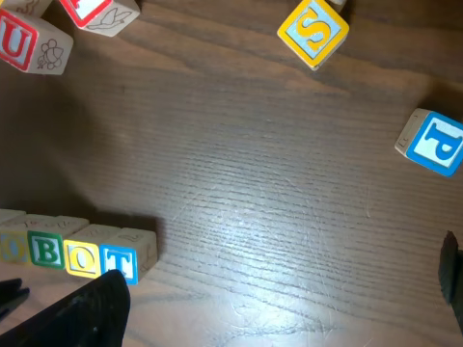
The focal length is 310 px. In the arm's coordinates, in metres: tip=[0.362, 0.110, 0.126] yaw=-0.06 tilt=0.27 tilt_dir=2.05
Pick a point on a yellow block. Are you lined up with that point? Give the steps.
Yellow block: pixel (82, 260)
Spot straight below the gripper: (303, 184)
Offset right in the image: about -0.164 m
Offset up in the image: about -0.059 m
Image right, in the arm's axes = (cos(yaw), sin(yaw)) = (cos(-0.06), sin(-0.06)) = (0.998, -0.060)
Image up, in the arm's axes = (-sin(yaw), cos(yaw)) = (0.060, 0.998)
Move = offset right * image right + offset up * image up = -0.164 * (0.998, -0.060) + (-0.059) * (0.060, 0.998) = (-0.167, -0.049) m
New position = tip + move = (0.362, 0.110) + (-0.167, -0.049) = (0.195, 0.061) m
Distance to move = sqrt((-0.167)^2 + (-0.049)^2) = 0.174 m
Lined up (within 0.02 m)? 0.174 >= 0.02, so no
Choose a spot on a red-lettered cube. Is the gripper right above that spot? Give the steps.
Red-lettered cube: pixel (29, 43)
Spot straight below the gripper: (303, 184)
Offset right in the image: about -0.173 m
Offset up in the image: about 0.094 m
Image right, in the arm's axes = (cos(yaw), sin(yaw)) = (cos(-0.06), sin(-0.06)) = (0.998, -0.060)
Image up, in the arm's axes = (-sin(yaw), cos(yaw)) = (0.060, 0.998)
Move = offset right * image right + offset up * image up = -0.173 * (0.998, -0.060) + 0.094 * (0.060, 0.998) = (-0.167, 0.104) m
New position = tip + move = (0.362, 0.110) + (-0.167, 0.104) = (0.195, 0.214) m
Distance to move = sqrt((-0.167)^2 + 0.104^2) = 0.197 m
Lined up (within 0.02 m)? 0.197 >= 0.02, so no
